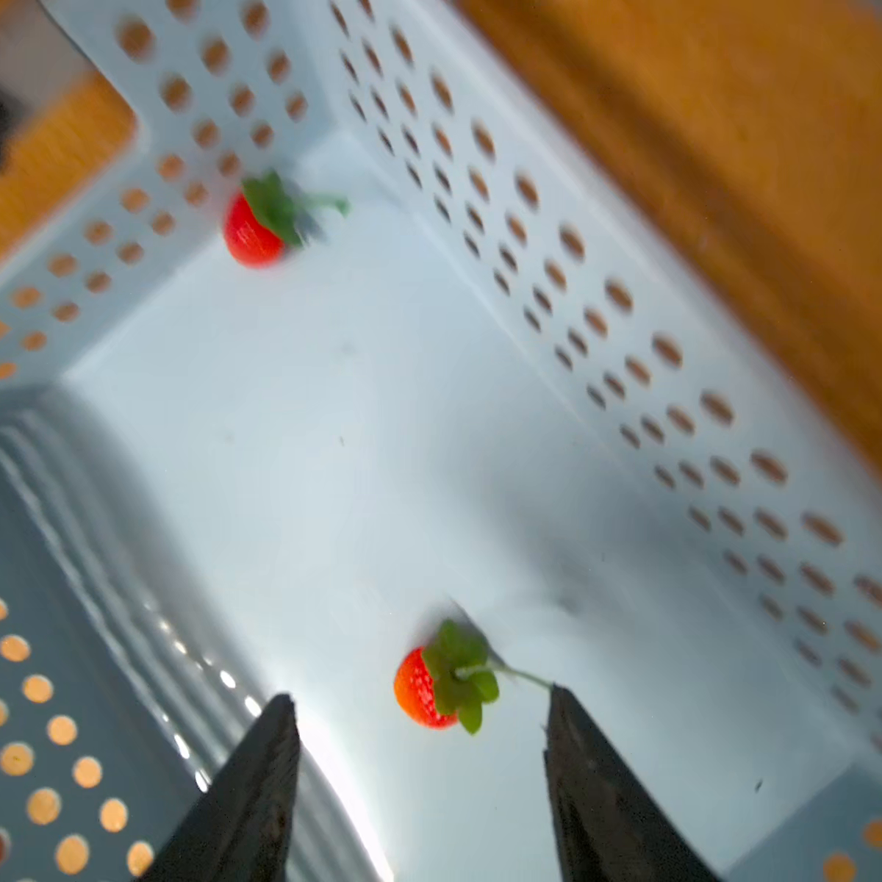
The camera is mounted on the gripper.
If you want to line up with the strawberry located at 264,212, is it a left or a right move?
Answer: left
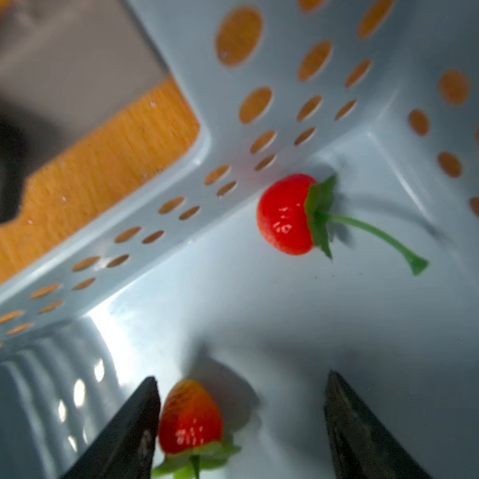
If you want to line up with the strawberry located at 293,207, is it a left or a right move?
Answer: right
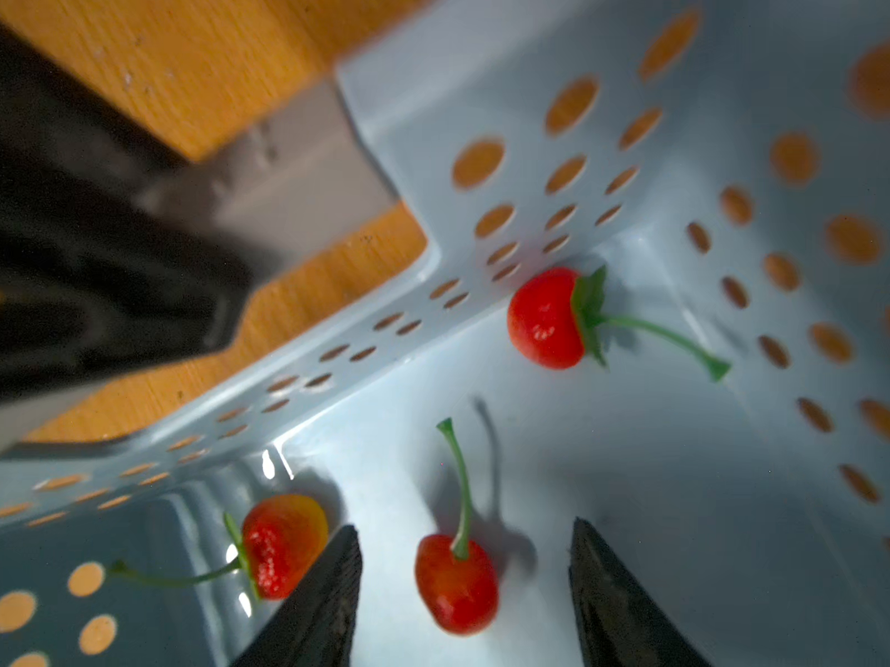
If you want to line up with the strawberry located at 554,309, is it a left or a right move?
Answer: right
